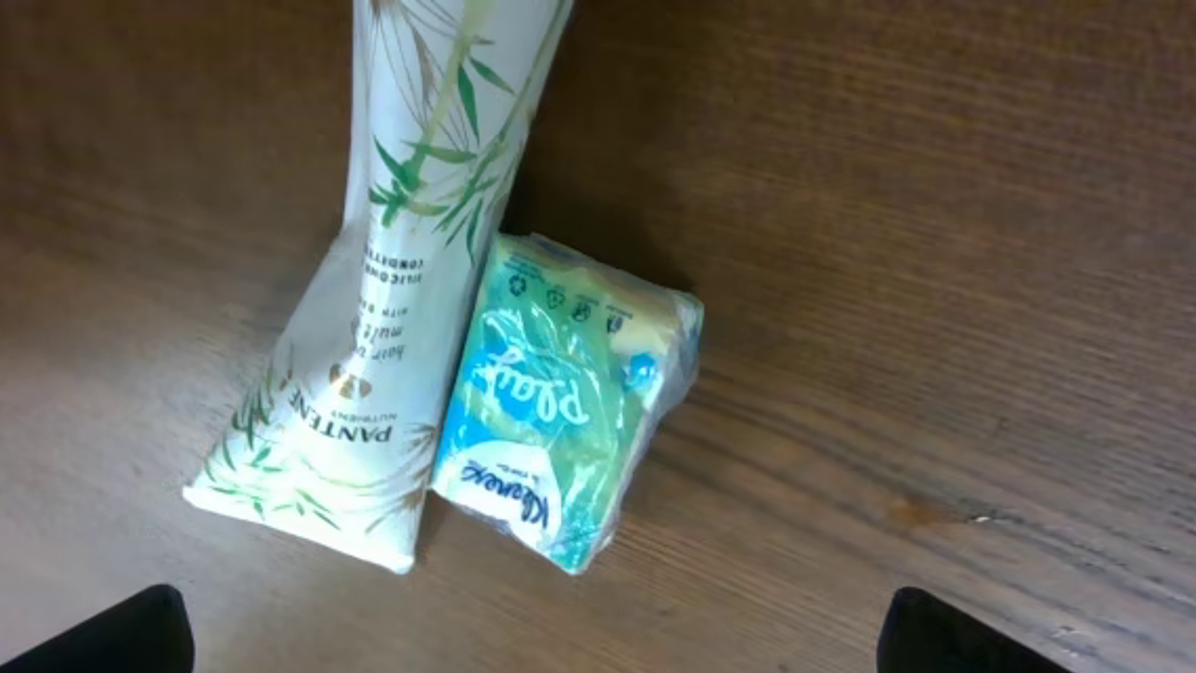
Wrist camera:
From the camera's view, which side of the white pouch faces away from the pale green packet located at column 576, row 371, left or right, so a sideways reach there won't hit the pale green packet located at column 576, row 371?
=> left
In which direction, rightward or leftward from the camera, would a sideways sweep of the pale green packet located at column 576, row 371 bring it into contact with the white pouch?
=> leftward
